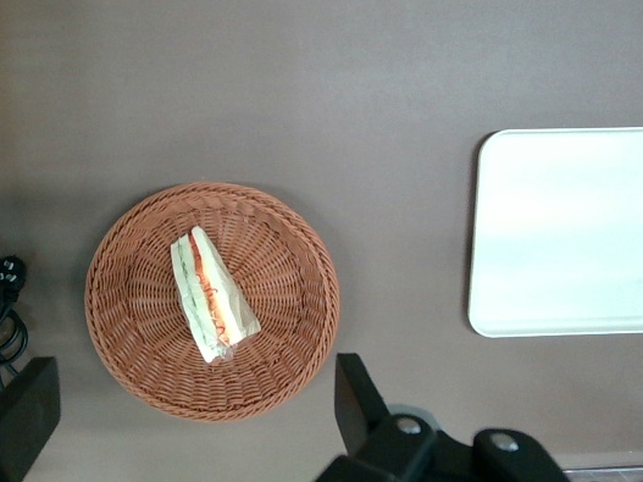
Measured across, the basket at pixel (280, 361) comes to 12 inches.
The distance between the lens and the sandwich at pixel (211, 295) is 20 inches.
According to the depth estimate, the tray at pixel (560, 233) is 23 inches from the camera.
